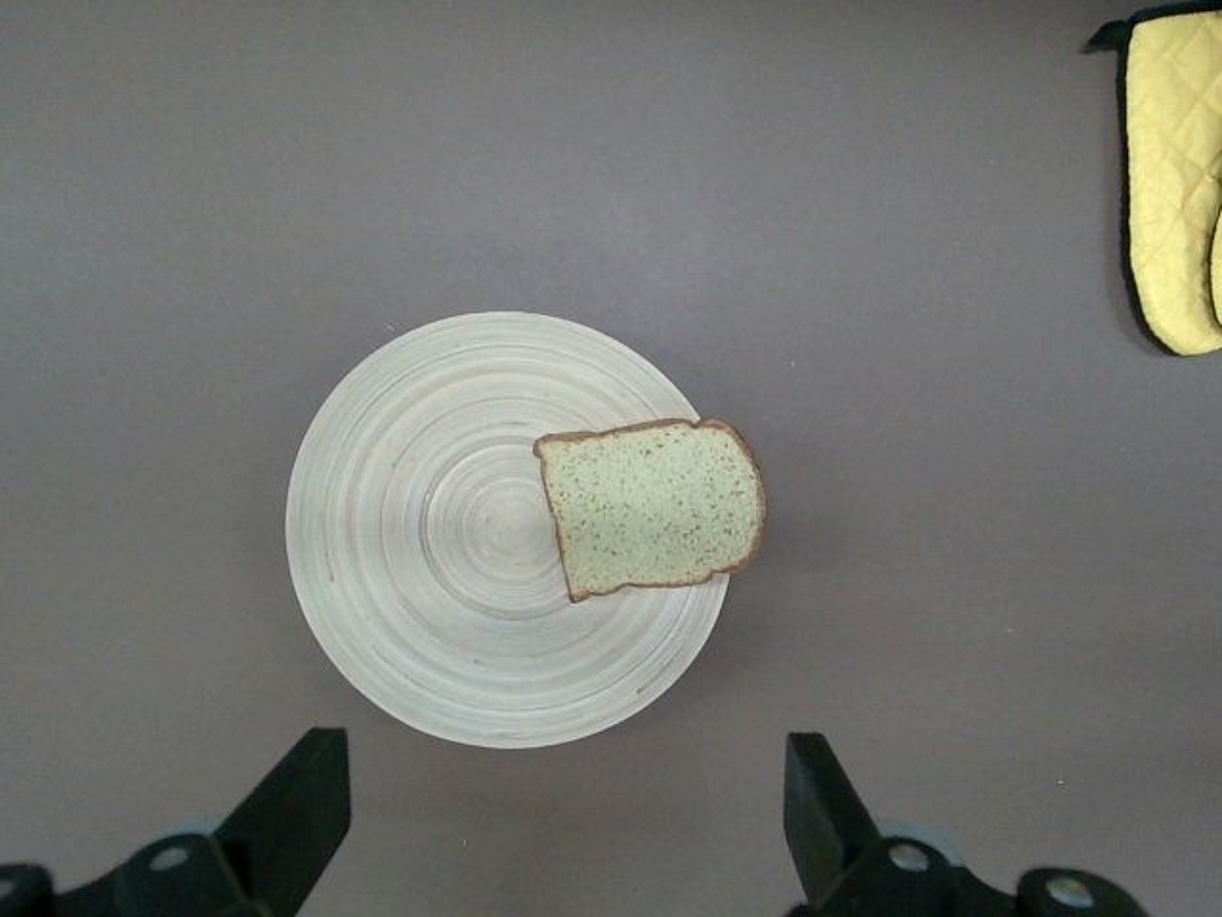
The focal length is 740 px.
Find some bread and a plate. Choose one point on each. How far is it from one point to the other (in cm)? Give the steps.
Bread: pixel (655, 505), depth: about 48.1 cm
Plate: pixel (417, 520), depth: about 51.8 cm
Difference in the image plane: about 16.5 cm
Depth difference = 51.8 - 48.1 = 3.7 cm
Straight-line distance = sqrt(difference in the image plane^2 + depth difference^2) = sqrt(16.5^2 + 3.7^2) = 16.9 cm
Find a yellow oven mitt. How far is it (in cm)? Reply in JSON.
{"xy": [1169, 46], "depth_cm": 48.3}
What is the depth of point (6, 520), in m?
0.52
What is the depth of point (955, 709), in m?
0.55
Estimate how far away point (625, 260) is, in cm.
50.8
